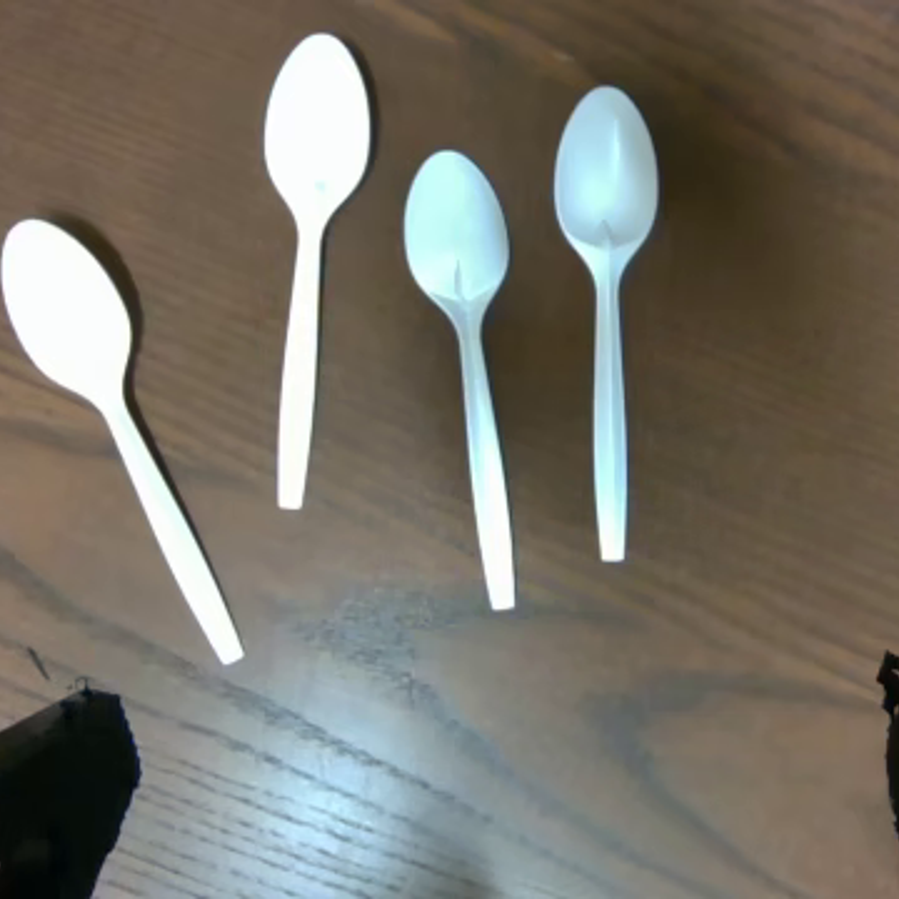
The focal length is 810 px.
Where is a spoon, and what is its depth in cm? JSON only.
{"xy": [63, 303], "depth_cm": 28.3}
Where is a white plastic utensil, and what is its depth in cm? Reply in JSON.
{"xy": [320, 113], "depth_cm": 29.1}
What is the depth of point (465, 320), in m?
0.292
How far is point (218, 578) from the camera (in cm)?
28.6
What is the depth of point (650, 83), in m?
0.304
